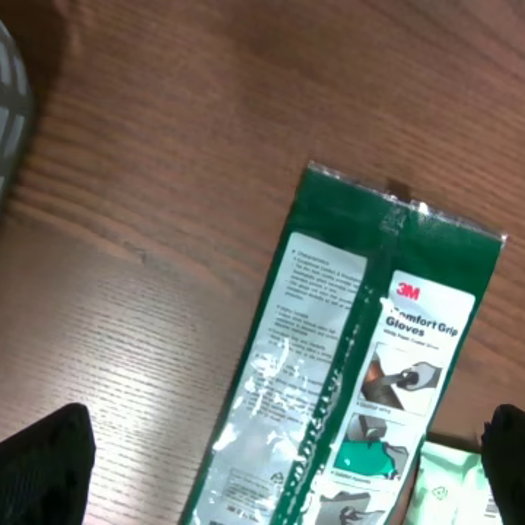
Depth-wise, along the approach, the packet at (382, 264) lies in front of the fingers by 19.7 cm.
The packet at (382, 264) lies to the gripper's right.
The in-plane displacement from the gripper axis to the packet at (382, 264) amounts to 6.0 cm right and 6.0 cm down.
